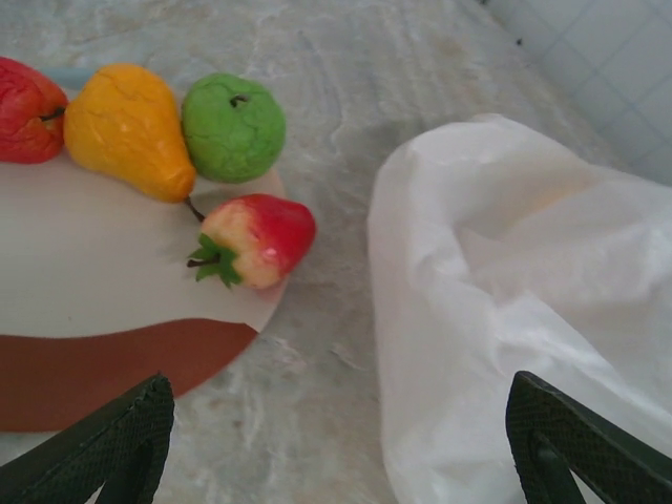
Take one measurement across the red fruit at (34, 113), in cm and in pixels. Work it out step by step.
Physical span ≈ 5.3 cm
Opposite edges: (34, 69), (34, 163)
Apparent span = 163 − 69 = 94 px
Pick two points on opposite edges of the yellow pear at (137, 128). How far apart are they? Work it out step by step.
Physical span ≈ 6.7 cm
Opposite edges: (116, 178), (160, 77)
Apparent span = √((160 − 116)² + (178 − 77)²) = 110 px
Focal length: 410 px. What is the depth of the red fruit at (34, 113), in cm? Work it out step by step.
Distance = focal length × physical span ÷ apparent span = 410 × 5.3 ÷ 94 = 23.1 cm
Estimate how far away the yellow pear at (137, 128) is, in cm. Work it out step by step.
Distance = focal length × physical span ÷ apparent span = 410 × 6.7 ÷ 110 = 25.0 cm
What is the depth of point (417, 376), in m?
0.194
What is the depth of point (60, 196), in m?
0.256
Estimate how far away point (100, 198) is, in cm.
26.4
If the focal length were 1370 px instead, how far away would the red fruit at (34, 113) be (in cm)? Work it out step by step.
Distance = focal length × physical span ÷ apparent span = 1370 × 5.3 ÷ 94 = 77.2 cm
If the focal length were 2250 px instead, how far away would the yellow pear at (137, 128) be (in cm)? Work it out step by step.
Distance = focal length × physical span ÷ apparent span = 2250 × 6.7 ÷ 110 = 137.0 cm
